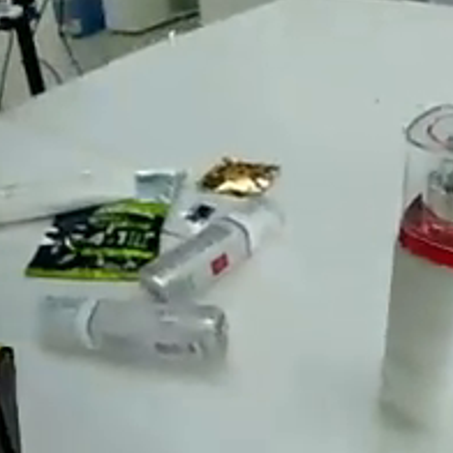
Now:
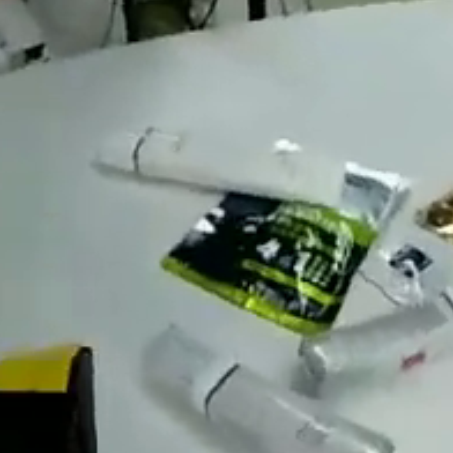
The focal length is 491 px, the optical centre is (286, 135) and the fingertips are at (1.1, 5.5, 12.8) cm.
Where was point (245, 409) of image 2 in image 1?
[117, 321]
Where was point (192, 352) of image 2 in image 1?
[68, 306]
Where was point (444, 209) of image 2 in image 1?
[215, 176]
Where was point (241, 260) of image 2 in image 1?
[81, 251]
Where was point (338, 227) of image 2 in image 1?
[141, 210]
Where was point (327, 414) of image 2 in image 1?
[173, 308]
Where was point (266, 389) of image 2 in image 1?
[127, 305]
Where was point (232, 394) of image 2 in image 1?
[104, 315]
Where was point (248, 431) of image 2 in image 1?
[123, 336]
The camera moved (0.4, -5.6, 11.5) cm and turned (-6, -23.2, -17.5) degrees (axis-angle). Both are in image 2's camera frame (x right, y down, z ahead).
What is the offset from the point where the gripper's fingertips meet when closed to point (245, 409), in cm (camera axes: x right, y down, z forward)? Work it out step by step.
In image 1: (117, 321)
Lens distortion: too large to triangulate
Depth: about 19.0 cm
Right of the camera: about -1.8 cm
Down from the camera: about 12.0 cm
Offset = (right, down, depth) - fingertips = (-1.8, 12.0, 19.0) - (1.1, 5.5, 12.8) = (-2.9, 6.5, 6.2) cm
Between the fingers? no
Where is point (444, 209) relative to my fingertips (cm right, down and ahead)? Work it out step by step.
In image 1: (215, 176)
Lens distortion: small
Without the rotation = (215, 176) rotated by (6, 23.2, 17.5) degrees = (413, 132)
Disparity in y = 132 - 209 = -77 px
Pixels from centre = 132 - 135 = -3 px
Depth = (focal length * move down - pixels from centre * move ahead) / disparity = (491 * (-5.6) - (-3) * 11.5) / (-77) = (-2749.6 - (-34.5)) / (-77) = -2715.1 / (-77) = 35.3 cm
Right of the camera: about 11.9 cm
Down from the camera: about 5.6 cm
Offset = (right, down, depth) - fingertips = (11.9, 5.6, 35.3) - (1.1, 5.5, 12.8) = (10.8, 0.1, 22.5) cm
Between the fingers? no
